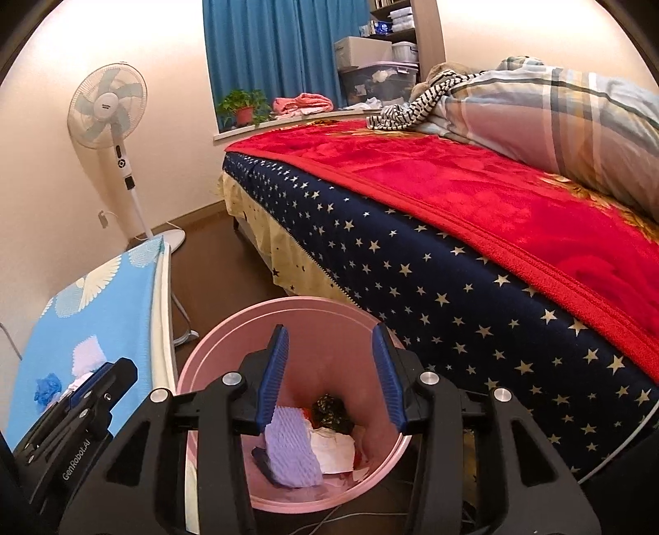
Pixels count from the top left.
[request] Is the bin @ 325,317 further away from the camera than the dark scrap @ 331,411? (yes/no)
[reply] no
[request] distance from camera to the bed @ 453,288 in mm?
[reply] 161
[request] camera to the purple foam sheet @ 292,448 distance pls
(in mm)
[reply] 311
